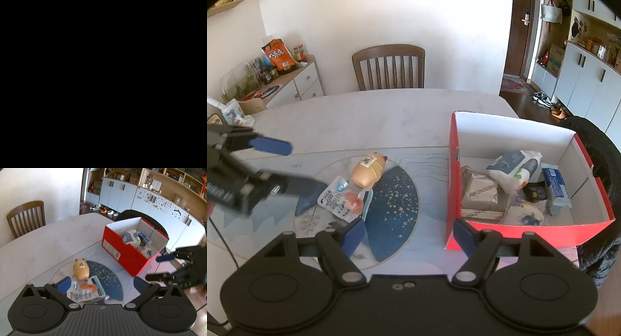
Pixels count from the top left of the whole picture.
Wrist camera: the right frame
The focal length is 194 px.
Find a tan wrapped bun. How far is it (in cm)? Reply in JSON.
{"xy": [368, 171], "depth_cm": 32.5}
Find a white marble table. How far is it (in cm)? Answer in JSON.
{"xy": [375, 116], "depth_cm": 49.5}
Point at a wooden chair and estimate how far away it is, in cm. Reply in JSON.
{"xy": [388, 50], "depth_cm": 95.7}
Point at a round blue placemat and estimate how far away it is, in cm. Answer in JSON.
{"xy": [393, 201], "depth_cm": 33.1}
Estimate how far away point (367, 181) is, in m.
0.327
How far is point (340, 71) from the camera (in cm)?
108.0
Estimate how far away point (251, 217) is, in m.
0.325
